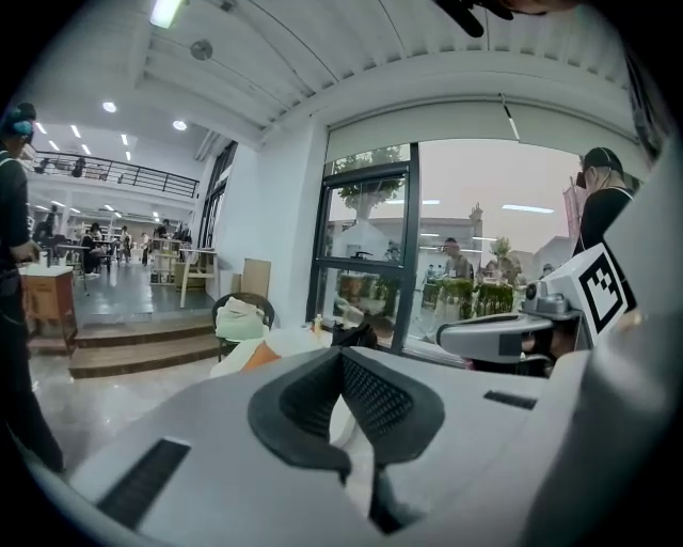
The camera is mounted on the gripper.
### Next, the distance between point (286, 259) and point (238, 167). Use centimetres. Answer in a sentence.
Going straight from point (286, 259) to point (238, 167) covers 250.6 cm.

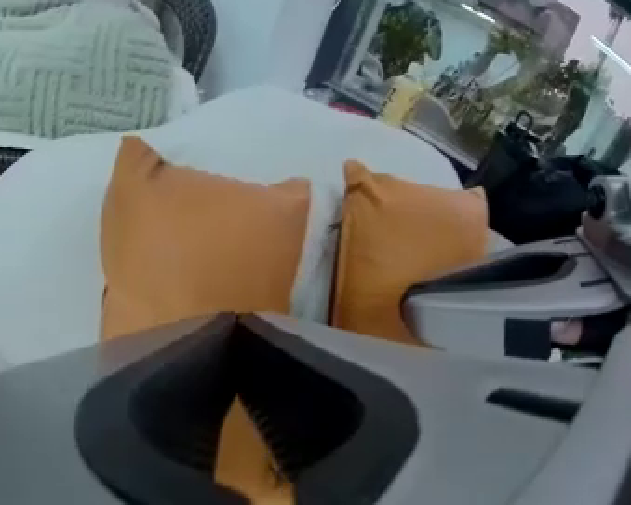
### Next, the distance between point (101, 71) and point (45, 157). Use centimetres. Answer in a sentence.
Going straight from point (101, 71) to point (45, 157) covers 11.8 cm.

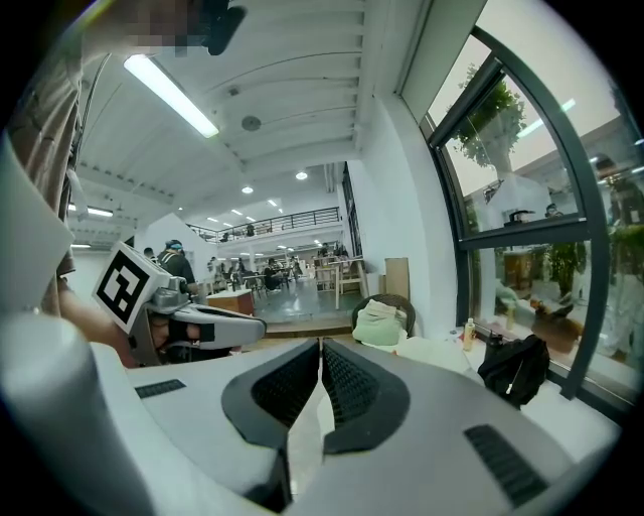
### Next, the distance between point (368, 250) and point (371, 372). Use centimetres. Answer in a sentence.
Going straight from point (368, 250) to point (371, 372) covers 295.2 cm.

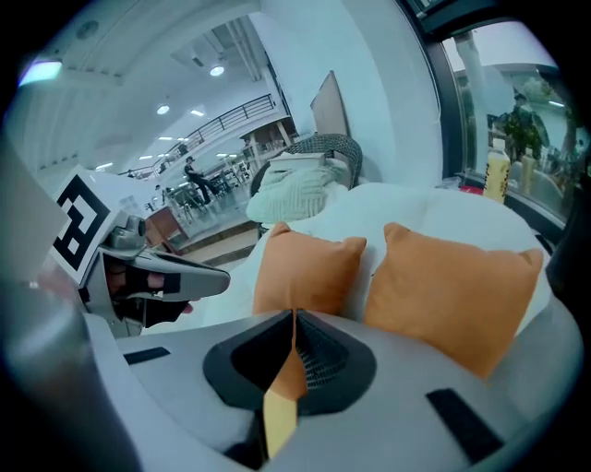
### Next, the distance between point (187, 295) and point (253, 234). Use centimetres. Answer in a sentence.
Going straight from point (187, 295) to point (253, 234) covers 124.8 cm.

